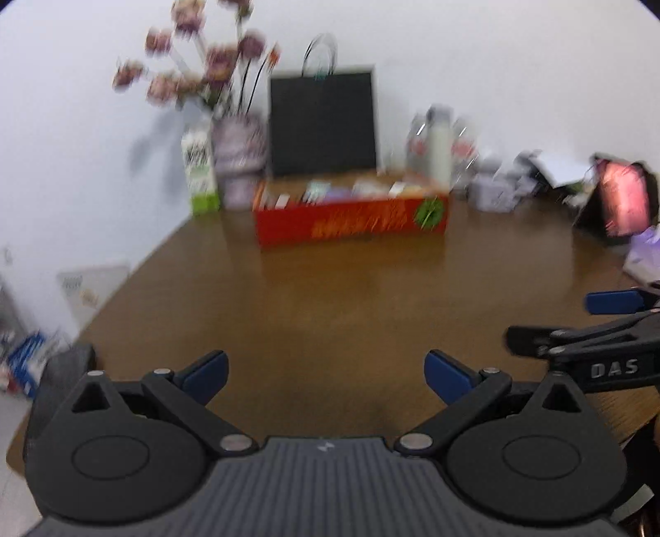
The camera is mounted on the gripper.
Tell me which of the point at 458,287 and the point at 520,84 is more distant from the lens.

point at 520,84

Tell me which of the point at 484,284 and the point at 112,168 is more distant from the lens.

point at 112,168

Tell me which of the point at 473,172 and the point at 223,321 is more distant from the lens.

point at 473,172

